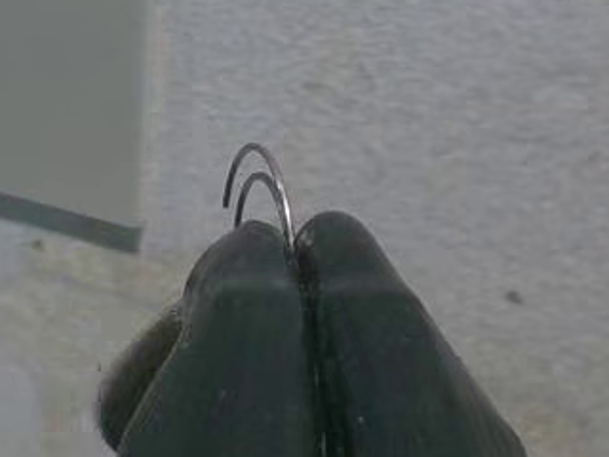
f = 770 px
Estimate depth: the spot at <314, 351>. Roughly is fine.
7cm or so.

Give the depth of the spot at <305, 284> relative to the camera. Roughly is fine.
Depth: 8cm.

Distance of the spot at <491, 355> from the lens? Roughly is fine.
It's roughly 18cm from the lens.

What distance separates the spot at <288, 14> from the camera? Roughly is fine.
About 17cm.

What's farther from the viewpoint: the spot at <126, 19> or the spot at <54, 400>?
The farther one is the spot at <54, 400>.

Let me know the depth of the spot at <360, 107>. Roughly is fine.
That's 17cm.

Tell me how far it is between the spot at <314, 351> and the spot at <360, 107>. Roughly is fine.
Approximately 11cm.

